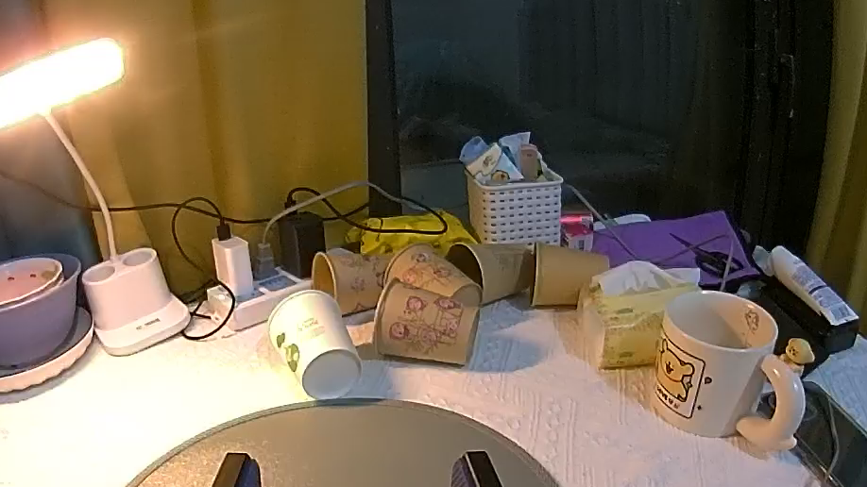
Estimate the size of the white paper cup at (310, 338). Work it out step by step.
Physical span: about 9.9 cm
Edge pixels: (292, 293), (334, 398)
Span in pixels = sqrt((334 - 292)^2 + (398 - 293)^2) = 113 px
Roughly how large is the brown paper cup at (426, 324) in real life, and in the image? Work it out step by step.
Physical span: about 8.8 cm
Edge pixels: (375, 316), (475, 332)
Span in pixels = sqrt((475 - 375)^2 + (332 - 316)^2) = 101 px
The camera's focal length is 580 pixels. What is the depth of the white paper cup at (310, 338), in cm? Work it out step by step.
Depth = focal length * physical span / span in pixels = 580 * 9.9 / 113 = 50.8 cm
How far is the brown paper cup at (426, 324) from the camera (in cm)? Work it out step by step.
Depth = focal length * physical span / span in pixels = 580 * 8.8 / 101 = 50.5 cm
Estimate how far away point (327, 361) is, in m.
0.475
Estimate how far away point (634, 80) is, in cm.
94.7
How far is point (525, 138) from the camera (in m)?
0.661
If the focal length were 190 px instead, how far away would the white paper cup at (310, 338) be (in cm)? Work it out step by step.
Depth = focal length * physical span / span in pixels = 190 * 9.9 / 113 = 16.6 cm
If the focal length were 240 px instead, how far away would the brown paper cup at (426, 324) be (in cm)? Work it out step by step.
Depth = focal length * physical span / span in pixels = 240 * 8.8 / 101 = 20.9 cm
